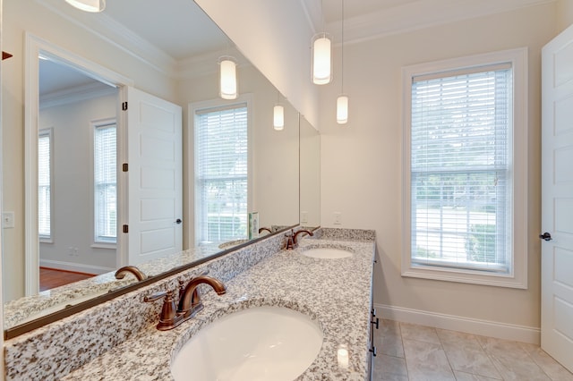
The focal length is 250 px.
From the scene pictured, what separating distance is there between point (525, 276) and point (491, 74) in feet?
5.62

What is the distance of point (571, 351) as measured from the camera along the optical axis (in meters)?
1.69

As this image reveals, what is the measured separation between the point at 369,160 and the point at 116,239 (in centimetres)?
223

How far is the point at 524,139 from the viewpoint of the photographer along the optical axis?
202 cm

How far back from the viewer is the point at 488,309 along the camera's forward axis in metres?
2.14

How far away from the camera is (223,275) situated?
43.6 inches

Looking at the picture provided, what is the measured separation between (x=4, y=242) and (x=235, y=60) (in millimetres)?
1130

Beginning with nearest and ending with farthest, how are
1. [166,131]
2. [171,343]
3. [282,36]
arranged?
[171,343] < [166,131] < [282,36]

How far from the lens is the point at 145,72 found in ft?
2.86

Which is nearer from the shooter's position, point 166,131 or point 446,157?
point 166,131

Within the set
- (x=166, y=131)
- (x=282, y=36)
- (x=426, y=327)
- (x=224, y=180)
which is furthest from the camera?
(x=426, y=327)

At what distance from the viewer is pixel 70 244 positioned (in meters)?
0.62

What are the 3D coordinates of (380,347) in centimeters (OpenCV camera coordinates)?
(74, 125, 199)

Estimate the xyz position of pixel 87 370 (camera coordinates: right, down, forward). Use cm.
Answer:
(-43, 39, 53)

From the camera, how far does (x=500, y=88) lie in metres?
2.13

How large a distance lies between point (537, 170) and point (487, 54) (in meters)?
1.05

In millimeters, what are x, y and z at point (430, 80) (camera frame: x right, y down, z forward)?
(1323, -1010, 2301)

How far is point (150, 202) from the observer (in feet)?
3.00

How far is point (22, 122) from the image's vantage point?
0.52 metres

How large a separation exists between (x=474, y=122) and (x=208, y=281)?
2.51m

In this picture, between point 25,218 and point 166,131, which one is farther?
point 166,131

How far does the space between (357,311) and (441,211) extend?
1856mm
